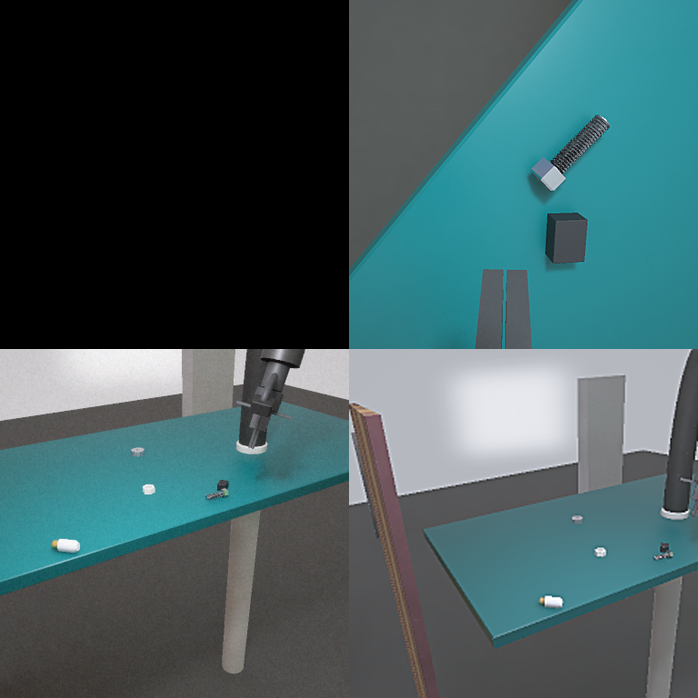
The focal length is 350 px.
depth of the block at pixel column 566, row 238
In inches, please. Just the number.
8.5

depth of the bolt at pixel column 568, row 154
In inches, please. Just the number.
8.3

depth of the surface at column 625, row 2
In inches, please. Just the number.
8.5

